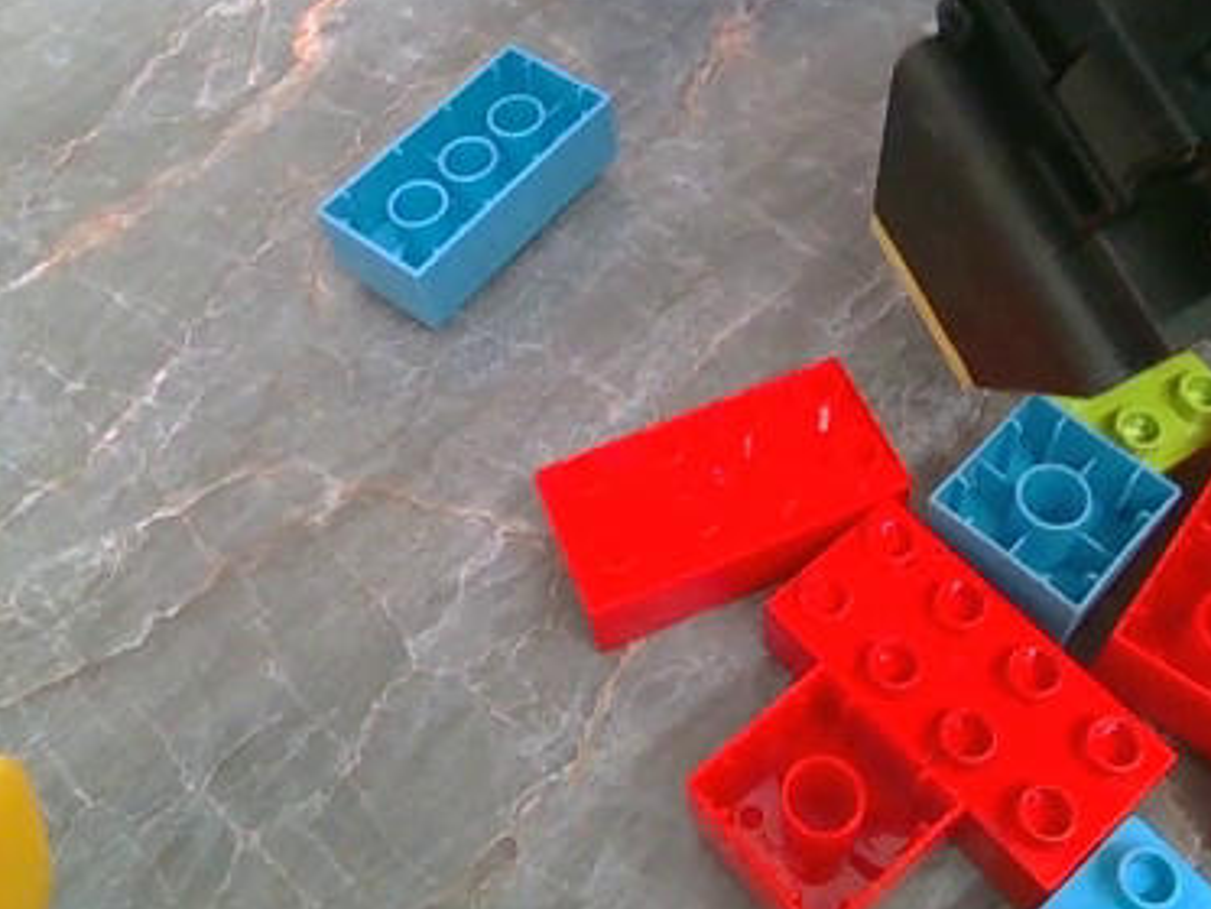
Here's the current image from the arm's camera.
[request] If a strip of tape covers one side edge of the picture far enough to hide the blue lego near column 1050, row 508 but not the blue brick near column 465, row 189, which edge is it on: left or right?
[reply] Right
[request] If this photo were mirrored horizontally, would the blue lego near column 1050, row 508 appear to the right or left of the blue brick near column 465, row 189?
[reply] Left
